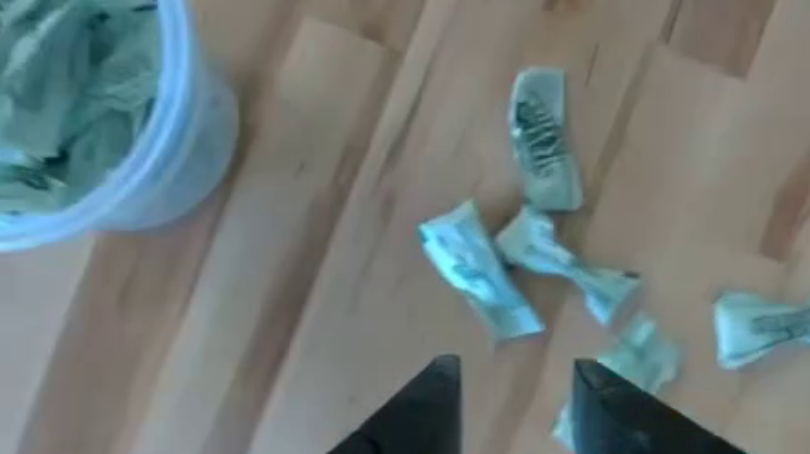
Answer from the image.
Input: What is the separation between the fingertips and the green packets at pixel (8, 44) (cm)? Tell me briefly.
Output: Estimated at 16.9 centimeters.
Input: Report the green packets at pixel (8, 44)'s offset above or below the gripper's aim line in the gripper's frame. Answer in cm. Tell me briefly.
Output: Go 6.3 centimeters up.
